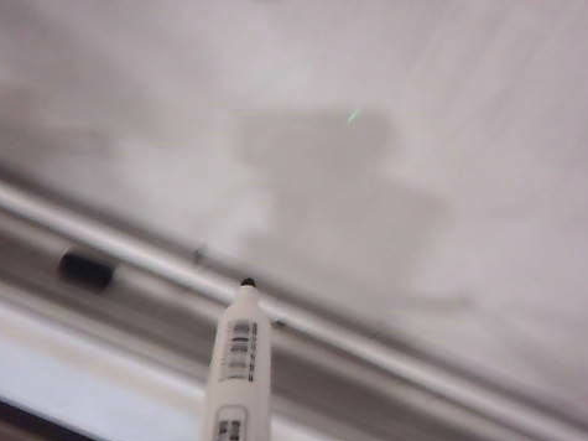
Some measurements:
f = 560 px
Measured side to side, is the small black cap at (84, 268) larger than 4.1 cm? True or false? False
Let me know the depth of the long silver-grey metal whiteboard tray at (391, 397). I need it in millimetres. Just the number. 399
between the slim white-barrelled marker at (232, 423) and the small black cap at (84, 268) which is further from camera small black cap
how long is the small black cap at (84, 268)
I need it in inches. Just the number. 1.4
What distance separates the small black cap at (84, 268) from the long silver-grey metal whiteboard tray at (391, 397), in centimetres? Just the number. 23.0
